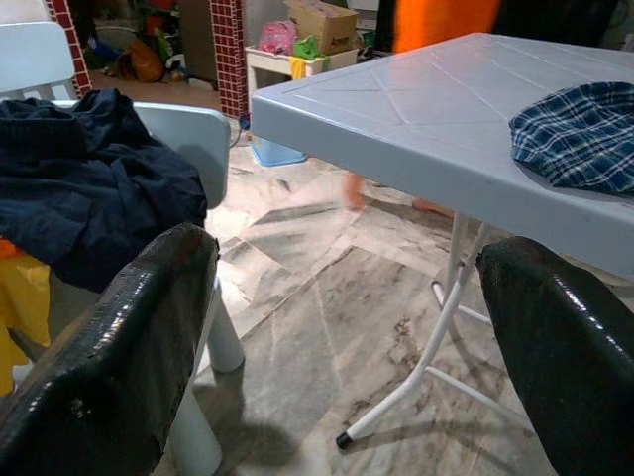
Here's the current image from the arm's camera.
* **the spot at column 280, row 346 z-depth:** 41.3 in
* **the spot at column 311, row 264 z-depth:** 52.0 in
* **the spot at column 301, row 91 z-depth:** 17.1 in
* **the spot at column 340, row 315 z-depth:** 44.9 in
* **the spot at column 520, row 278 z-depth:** 3.2 in
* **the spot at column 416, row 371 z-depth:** 34.6 in
